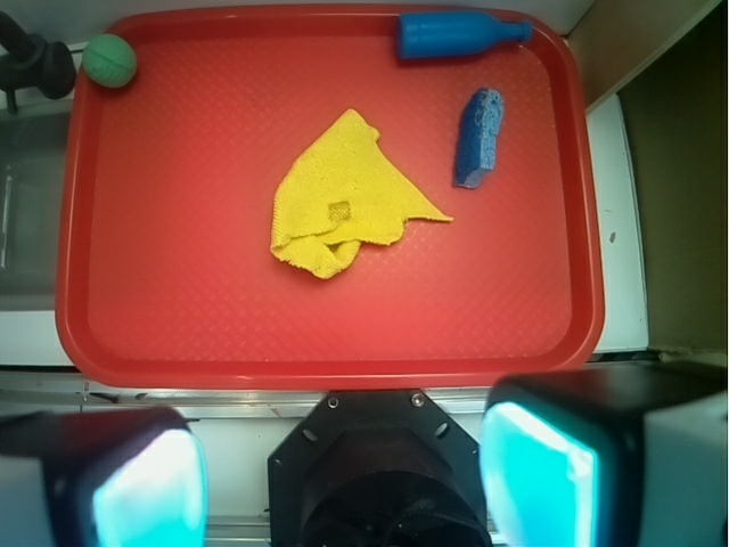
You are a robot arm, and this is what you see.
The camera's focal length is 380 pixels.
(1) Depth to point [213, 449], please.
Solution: About 280 millimeters.
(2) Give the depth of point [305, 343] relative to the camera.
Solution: About 284 millimeters.
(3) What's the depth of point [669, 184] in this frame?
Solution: About 271 millimeters.
